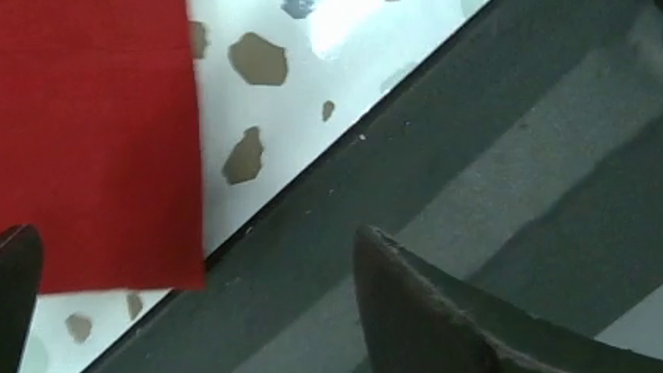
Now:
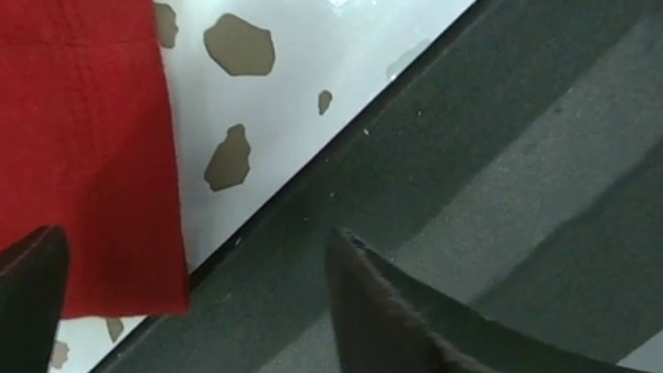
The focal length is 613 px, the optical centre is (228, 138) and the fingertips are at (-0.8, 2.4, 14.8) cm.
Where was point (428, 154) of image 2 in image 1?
[413, 159]
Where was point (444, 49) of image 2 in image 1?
[429, 70]
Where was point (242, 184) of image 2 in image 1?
[254, 179]
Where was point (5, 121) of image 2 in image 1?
[58, 114]
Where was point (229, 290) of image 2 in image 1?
[238, 274]
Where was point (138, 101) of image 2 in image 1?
[172, 101]
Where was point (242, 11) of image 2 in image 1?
[262, 31]
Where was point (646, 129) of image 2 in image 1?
[595, 144]
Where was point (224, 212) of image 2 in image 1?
[237, 203]
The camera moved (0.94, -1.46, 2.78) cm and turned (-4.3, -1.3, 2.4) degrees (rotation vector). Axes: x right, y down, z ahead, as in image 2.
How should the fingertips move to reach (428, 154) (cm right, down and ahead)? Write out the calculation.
Same point in image 1: (413, 159)
Lens distortion: small
Corrected for the turn = (413, 159) rotated by (4.3, 1.3, -2.4) degrees = (428, 105)
Shift in y = 105 − 154 = -49 px
Pixels from centre = 105 − 138 = -33 px
Depth = (focal length × move down − pixels from centre × move ahead) / shift = (613 × (-1.46) − (-33) × 2.78) / (-49) = (-894.98 − (-91.74)) / (-49) = -803.24 / (-49) = 16.4 cm
Right of the camera = (x − centre x) × depth / focal length = (428 − 228) × 16.4 / 613 = 5.4 cm
Down from the camera = (y − centre y) × depth / focal length = (154 − 138) × 16.4 / 613 = 0.4 cm
From the fingertips = (right, down, depth) − fingertips = (5.4, 0.4, 16.4) − (-0.8, 2.4, 14.8) = (6.2, -2.0, 1.6) cm
Between the fingers? no
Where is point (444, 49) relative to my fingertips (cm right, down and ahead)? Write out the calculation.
Same point in image 1: (429, 70)
Lens distortion: small
Corrected for the turn = (429, 70) rotated by (4.3, 1.3, -2.4) degrees = (443, 13)
Shift in y = 13 − 49 = -36 px
Pixels from centre = 13 − 138 = -125 px
Depth = (focal length × move down − pixels from centre × move ahead) / shift = (613 × (-1.46) − (-125) × 2.78) / (-36) = (-894.98 − (-347.5)) / (-36) = -547.48 / (-36) = 15.2 cm
Right of the camera = (x − centre x) × depth / focal length = (444 − 228) × 15.2 / 613 = 5.4 cm
Down from the camera = (y − centre y) × depth / focal length = (49 − 138) × 15.2 / 613 = -2.2 cm
From the fingertips = (right, down, depth) − fingertips = (5.4, -2.2, 15.2) − (-0.8, 2.4, 14.8) = (6.2, -4.6, 0.4) cm
Between the fingers? no
